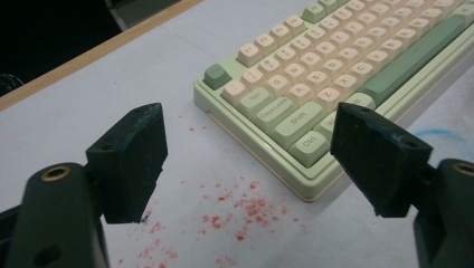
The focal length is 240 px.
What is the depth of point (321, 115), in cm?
16.7
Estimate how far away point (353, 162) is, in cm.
9.3
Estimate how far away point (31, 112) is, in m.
0.30
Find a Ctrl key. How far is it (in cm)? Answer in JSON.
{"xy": [310, 147], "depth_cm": 15.1}
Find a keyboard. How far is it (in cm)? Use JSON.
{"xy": [366, 53], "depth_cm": 19.9}
